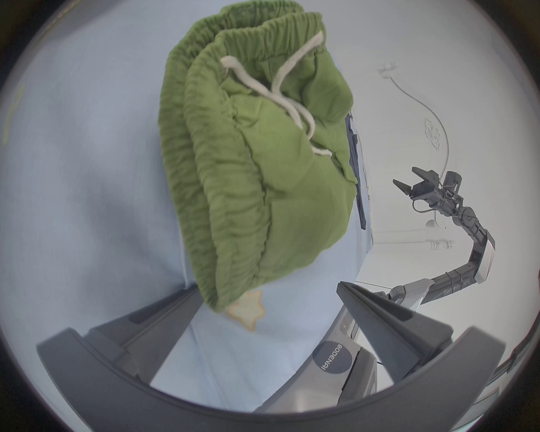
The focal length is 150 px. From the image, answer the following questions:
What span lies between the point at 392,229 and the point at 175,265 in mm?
1062

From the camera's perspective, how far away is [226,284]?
2.68 inches

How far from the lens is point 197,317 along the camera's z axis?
0.073 metres

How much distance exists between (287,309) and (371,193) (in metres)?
0.989

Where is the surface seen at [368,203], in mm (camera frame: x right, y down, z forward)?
(600, -81, 797)

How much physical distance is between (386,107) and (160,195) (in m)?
1.345

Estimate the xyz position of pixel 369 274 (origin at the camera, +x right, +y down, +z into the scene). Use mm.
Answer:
(446, 264, 555)

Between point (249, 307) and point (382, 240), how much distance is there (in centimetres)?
101.0

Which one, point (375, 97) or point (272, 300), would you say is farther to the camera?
point (375, 97)

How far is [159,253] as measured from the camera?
6.2 cm

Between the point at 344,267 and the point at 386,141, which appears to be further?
the point at 386,141

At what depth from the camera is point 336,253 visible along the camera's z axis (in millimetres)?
265

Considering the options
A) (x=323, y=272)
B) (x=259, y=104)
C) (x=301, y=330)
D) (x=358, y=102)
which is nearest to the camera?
(x=259, y=104)

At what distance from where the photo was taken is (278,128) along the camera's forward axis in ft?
0.306

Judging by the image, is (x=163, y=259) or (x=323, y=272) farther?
(x=323, y=272)

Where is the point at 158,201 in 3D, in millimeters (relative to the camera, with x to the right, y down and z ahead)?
(-58, -8, 64)

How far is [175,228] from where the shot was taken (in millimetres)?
70

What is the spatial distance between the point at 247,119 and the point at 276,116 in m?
0.026

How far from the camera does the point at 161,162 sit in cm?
6.5

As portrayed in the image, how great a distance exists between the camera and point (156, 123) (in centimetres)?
6.1

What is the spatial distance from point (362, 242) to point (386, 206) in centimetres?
45.3

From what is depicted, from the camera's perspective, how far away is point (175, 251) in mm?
69

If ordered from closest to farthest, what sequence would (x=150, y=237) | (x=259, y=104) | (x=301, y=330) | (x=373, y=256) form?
(x=150, y=237) < (x=259, y=104) < (x=301, y=330) < (x=373, y=256)
